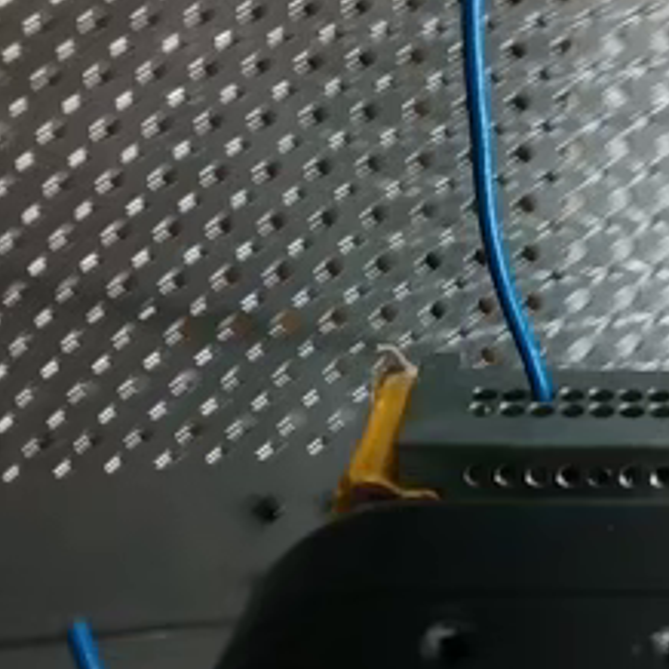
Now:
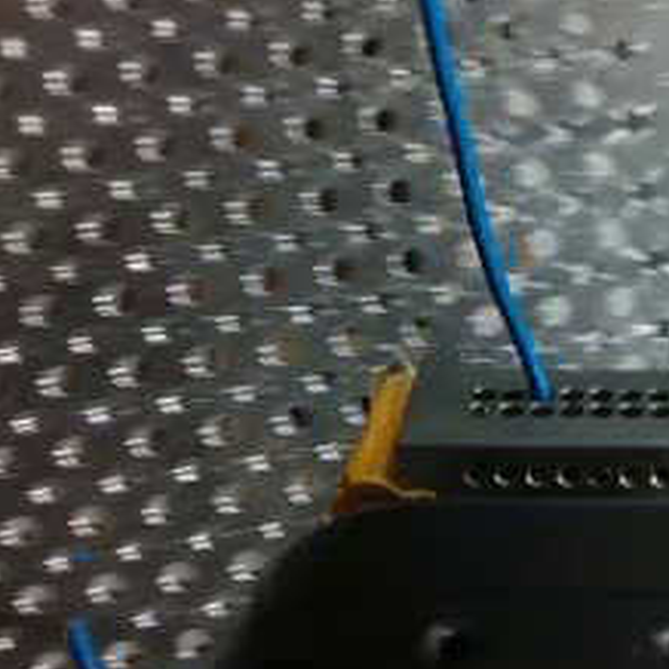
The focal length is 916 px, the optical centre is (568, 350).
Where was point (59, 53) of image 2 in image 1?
out of view
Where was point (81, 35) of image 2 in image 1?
out of view
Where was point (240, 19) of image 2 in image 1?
out of view
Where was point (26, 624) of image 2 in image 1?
[326, 336]
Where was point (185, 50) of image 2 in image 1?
out of view
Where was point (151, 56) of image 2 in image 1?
out of view
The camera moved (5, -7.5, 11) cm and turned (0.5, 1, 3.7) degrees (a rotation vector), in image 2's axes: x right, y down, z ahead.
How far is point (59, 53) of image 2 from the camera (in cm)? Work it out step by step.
Match in image 1: out of view, so can't triangulate
Depth by eye: about 25.2 cm
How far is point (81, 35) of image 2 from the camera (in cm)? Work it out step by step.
Match in image 1: out of view, so can't triangulate
Depth by eye: about 25.2 cm
